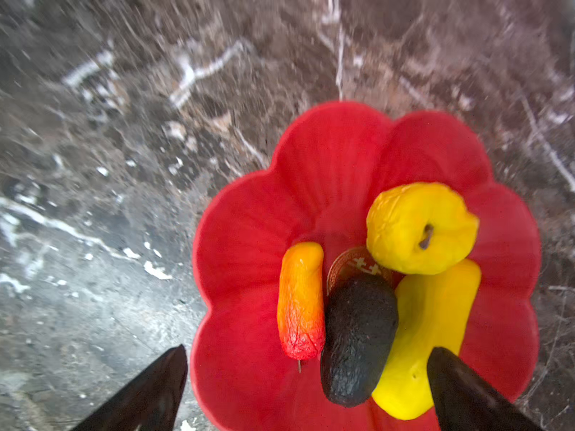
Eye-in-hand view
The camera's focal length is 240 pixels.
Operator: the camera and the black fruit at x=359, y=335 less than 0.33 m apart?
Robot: Yes
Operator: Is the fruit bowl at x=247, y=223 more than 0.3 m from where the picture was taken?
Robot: No
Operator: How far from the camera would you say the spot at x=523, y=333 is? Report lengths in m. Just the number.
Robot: 0.17
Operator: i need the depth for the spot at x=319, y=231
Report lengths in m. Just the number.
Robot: 0.20
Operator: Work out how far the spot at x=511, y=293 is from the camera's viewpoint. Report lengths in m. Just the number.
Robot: 0.17
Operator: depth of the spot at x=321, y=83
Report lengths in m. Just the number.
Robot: 0.21
